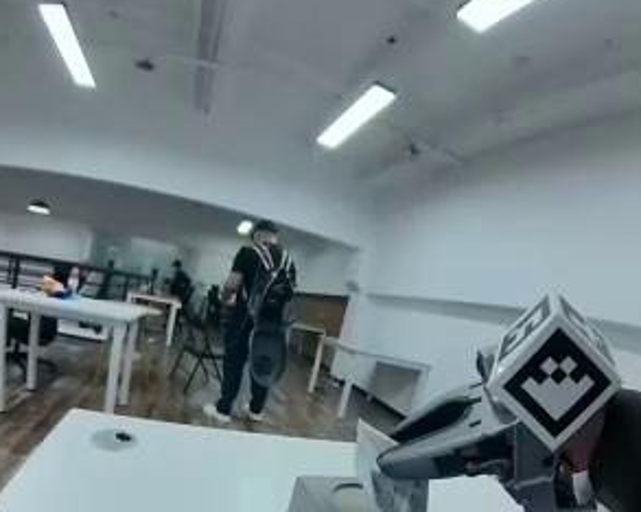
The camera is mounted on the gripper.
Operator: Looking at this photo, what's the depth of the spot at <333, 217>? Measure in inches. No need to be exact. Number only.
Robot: 199
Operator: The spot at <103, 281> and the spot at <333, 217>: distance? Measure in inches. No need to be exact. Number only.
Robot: 136
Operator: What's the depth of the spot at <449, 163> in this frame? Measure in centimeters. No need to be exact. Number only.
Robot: 410
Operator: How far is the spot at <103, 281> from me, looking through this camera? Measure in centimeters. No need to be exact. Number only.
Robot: 420
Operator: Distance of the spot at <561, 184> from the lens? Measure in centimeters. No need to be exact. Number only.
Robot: 269
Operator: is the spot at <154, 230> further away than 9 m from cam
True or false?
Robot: False
